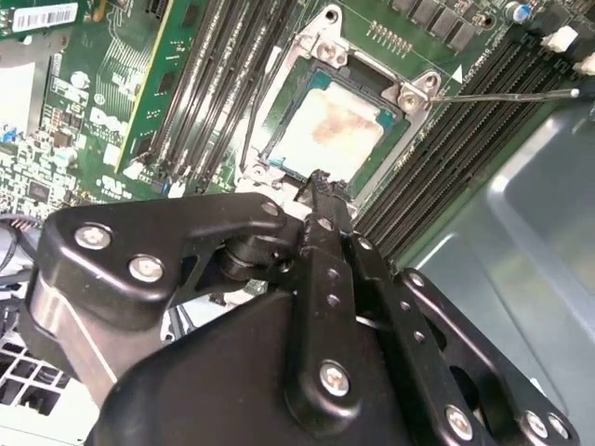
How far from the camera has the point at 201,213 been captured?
0.312 ft

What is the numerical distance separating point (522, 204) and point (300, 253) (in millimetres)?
137

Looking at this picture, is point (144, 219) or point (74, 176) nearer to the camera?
point (144, 219)

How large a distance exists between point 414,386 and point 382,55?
0.483ft

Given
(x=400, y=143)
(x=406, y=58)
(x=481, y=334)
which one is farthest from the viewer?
(x=400, y=143)

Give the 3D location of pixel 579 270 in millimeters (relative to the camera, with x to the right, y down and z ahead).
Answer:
(110, 19, 142)

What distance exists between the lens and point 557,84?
17.1 cm

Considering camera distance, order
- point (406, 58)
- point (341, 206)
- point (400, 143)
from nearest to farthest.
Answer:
point (341, 206) → point (406, 58) → point (400, 143)

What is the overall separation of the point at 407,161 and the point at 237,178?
0.306 ft

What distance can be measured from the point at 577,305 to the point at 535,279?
21 millimetres

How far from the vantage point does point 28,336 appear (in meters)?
0.08

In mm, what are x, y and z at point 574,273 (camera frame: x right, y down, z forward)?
(109, 21, 143)

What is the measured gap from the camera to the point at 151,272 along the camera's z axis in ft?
0.23

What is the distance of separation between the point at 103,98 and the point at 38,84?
2.9cm

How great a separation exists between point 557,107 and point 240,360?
7.85 inches

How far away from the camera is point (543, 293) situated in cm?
15.0

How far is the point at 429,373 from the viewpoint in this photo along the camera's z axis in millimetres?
75

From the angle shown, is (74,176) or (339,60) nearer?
(339,60)

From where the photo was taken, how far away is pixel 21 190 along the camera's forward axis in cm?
21.5

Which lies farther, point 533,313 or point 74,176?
point 74,176

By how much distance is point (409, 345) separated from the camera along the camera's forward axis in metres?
0.08

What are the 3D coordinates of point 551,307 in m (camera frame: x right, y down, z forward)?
(0.101, 0.034, 0.144)

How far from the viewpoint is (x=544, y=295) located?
149 millimetres
